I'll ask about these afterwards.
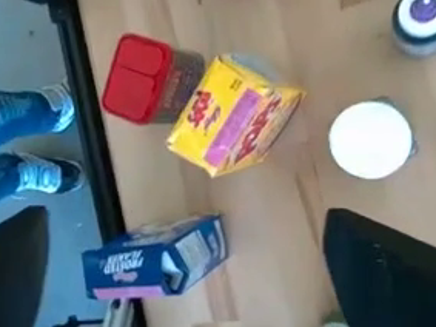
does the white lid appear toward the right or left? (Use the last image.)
right
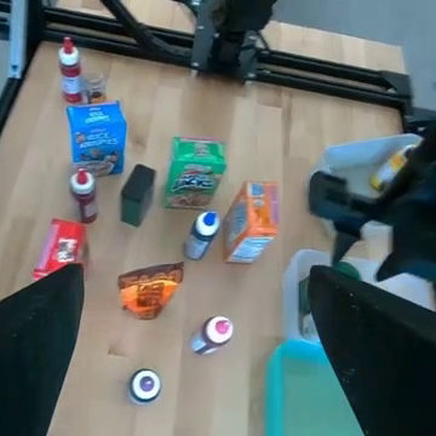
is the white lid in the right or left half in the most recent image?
left
